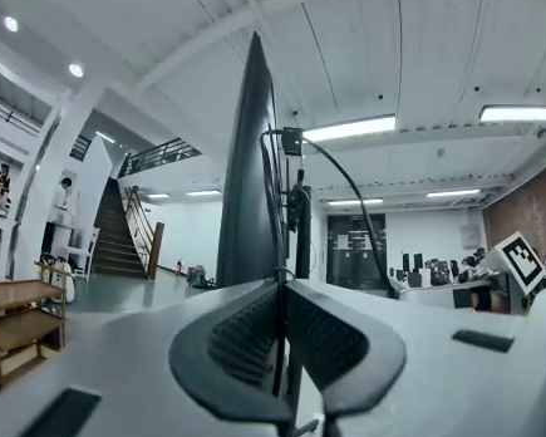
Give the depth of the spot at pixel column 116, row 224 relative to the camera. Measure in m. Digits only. 4.22
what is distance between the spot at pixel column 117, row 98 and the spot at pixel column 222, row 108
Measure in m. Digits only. 4.67
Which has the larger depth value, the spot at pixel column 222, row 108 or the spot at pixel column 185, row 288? spot at pixel column 185, row 288
